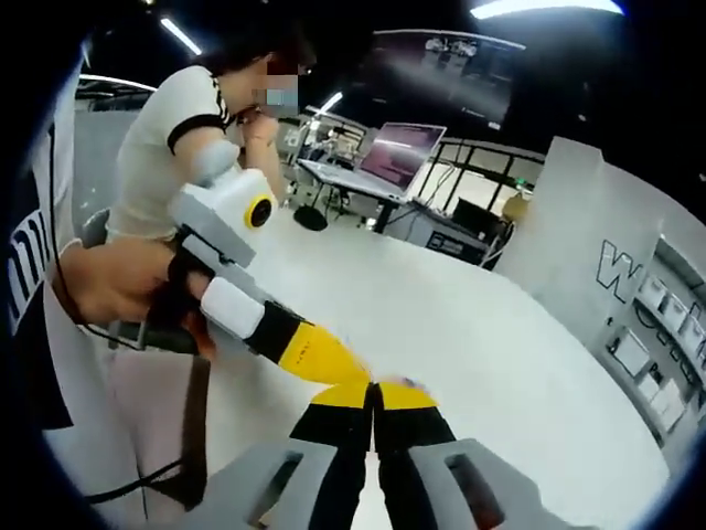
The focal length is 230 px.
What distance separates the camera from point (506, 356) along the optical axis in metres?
0.34

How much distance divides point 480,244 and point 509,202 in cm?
63.2

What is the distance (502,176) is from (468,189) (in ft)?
2.53

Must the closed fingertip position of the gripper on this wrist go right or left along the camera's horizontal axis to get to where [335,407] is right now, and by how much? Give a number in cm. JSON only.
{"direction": "left", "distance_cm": 2.3}

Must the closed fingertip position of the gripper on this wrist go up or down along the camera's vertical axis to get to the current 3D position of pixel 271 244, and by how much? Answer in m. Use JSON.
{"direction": "up", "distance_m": 0.106}

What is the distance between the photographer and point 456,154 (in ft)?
13.73

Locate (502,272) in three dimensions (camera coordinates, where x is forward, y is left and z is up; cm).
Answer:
(255.0, -169.8, 2.6)

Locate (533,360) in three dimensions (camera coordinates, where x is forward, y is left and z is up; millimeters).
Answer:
(365, -345, -178)

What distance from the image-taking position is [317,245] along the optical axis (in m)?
0.45

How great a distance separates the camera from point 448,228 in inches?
90.55

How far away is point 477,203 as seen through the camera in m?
3.75

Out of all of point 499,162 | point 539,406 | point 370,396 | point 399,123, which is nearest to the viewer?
point 370,396

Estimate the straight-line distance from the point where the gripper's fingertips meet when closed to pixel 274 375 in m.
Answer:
0.10

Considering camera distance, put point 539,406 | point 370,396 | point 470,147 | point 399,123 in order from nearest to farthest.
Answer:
1. point 370,396
2. point 539,406
3. point 399,123
4. point 470,147

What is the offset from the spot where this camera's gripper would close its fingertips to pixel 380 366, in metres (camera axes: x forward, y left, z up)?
(0.102, -0.003, -0.040)

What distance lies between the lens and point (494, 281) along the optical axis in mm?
853

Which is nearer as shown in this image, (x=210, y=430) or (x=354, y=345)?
(x=210, y=430)

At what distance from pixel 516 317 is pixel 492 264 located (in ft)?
7.91

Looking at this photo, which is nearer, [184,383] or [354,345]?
[184,383]

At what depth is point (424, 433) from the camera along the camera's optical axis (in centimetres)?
6.2

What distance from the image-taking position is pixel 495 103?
41.6cm

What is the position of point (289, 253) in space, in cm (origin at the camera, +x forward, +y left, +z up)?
(37.0, 12.6, 3.5)

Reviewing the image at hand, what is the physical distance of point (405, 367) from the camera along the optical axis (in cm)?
24.1

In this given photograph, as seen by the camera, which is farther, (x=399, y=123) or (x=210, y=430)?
(x=399, y=123)

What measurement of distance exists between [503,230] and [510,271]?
506 millimetres

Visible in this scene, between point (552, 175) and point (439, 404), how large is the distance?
3.12 meters

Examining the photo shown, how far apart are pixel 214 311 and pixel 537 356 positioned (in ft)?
1.86
